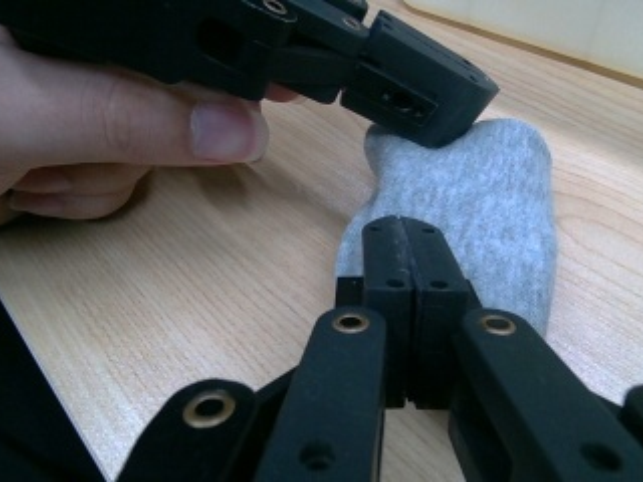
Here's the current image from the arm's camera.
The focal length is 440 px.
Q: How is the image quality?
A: The photo is well lit enough to see everything clearly, though it is a bit grainy and soft.
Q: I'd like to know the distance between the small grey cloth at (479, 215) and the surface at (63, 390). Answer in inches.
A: Straight line: 4.7 inches.
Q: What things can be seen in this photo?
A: Two black grippers, part of a person's hand, a grey piece of fabric, a wooden tabletop and a pale object at the top right edge.
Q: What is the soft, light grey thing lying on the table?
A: A piece of grey fabric, possibly a folded sock
